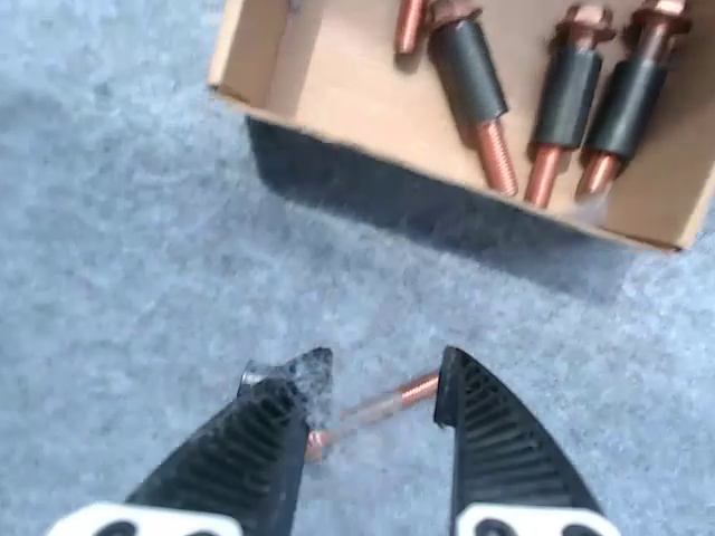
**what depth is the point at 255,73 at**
167 millimeters.

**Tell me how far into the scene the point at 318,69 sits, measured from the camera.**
188 millimeters.

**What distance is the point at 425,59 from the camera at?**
190 millimeters.

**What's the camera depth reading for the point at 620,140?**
182 millimeters.

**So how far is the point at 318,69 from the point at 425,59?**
40 millimeters.

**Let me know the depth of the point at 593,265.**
206 millimeters.

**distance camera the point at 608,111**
184 millimeters.

